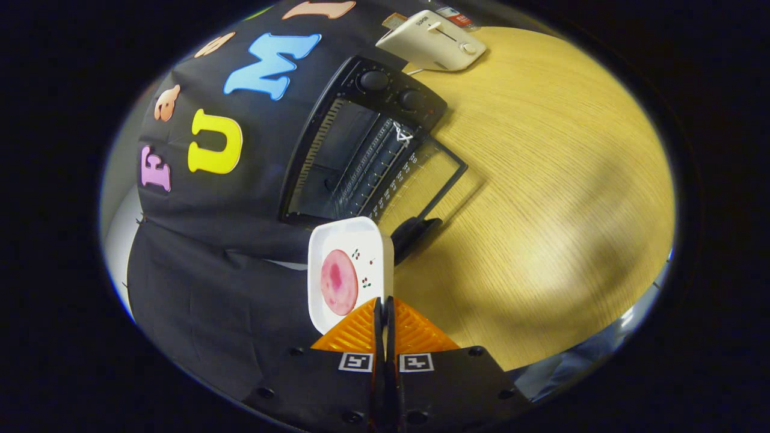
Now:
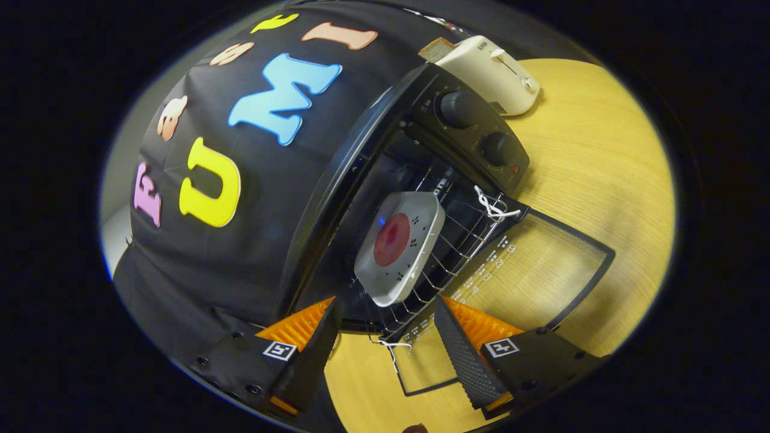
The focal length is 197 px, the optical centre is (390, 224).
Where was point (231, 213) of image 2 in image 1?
[237, 158]
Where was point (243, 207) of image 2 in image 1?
[246, 151]
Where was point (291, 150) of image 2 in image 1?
[281, 103]
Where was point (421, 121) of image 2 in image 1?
[349, 91]
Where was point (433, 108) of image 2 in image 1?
[355, 84]
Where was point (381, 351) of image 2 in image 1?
hidden
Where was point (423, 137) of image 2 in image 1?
[353, 99]
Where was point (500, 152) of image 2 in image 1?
[405, 101]
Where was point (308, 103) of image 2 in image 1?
[293, 66]
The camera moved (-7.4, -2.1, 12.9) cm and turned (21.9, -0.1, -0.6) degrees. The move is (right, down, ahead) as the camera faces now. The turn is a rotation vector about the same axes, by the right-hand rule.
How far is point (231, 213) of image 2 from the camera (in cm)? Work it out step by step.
In image 1: (237, 158)
Lens distortion: too large to triangulate
Estimated depth ≈ 55.2 cm
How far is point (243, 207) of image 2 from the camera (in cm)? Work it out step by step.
In image 1: (246, 151)
Lens distortion: too large to triangulate
Estimated depth ≈ 55.9 cm
